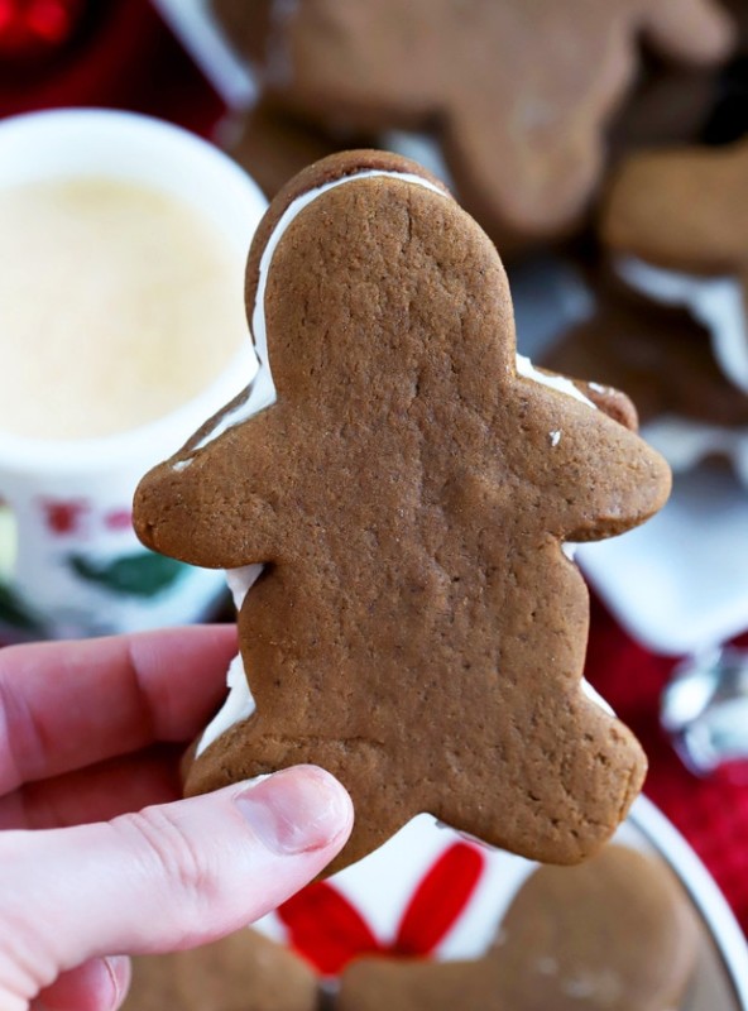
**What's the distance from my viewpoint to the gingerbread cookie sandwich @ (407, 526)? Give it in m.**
0.290 m

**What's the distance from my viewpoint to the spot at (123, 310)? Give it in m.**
0.394 m

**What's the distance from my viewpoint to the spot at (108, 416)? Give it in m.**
0.383 m

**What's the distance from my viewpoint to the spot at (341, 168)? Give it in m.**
0.291 m

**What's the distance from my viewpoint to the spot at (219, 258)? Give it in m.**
0.396 m

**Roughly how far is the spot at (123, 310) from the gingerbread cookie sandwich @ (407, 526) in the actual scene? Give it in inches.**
4.9 in

